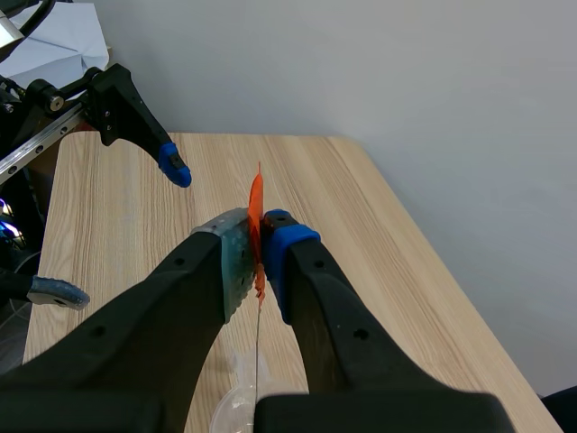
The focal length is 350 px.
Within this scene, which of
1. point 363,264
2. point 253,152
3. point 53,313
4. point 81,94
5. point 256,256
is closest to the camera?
point 256,256

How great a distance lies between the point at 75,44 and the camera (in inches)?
28.75

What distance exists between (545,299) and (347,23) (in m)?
0.886

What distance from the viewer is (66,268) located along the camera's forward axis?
0.438 metres

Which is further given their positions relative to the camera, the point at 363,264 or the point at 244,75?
the point at 244,75

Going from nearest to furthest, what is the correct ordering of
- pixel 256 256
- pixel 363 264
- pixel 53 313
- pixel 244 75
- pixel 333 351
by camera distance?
pixel 333 351 → pixel 256 256 → pixel 53 313 → pixel 363 264 → pixel 244 75

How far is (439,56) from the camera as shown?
669mm

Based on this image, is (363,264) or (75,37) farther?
(75,37)

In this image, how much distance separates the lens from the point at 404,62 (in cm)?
69.1

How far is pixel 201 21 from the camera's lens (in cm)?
71.9

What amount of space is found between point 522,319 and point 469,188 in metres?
0.498

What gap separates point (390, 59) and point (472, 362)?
55.5 centimetres

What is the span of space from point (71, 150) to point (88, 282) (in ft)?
0.895

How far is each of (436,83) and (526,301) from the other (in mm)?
682

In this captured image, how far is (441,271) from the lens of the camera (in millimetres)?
593

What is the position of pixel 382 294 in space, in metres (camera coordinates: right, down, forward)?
(0.133, 0.120, 0.528)

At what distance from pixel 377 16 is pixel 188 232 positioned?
521 millimetres

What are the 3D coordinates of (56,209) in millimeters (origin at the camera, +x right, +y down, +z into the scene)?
(-337, -7, 495)

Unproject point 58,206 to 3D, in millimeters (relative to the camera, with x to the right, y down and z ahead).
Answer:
(-338, -12, 501)

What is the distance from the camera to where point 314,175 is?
2.276 feet

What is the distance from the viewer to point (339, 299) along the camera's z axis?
2.94 inches

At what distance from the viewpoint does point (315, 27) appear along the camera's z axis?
2.245 feet

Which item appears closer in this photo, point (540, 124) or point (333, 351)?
point (333, 351)
